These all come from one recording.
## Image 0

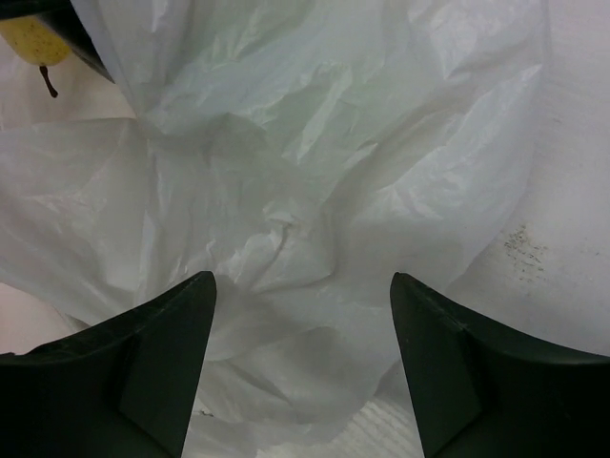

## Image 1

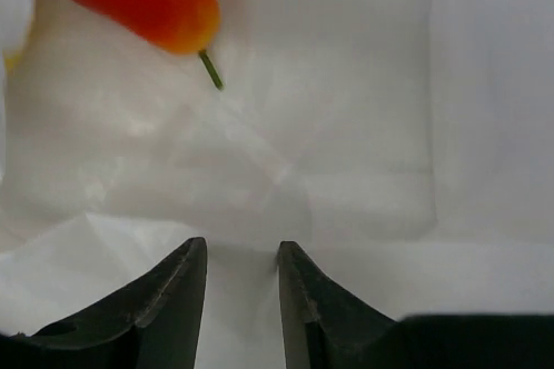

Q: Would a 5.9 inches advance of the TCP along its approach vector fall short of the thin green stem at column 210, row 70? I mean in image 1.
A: no
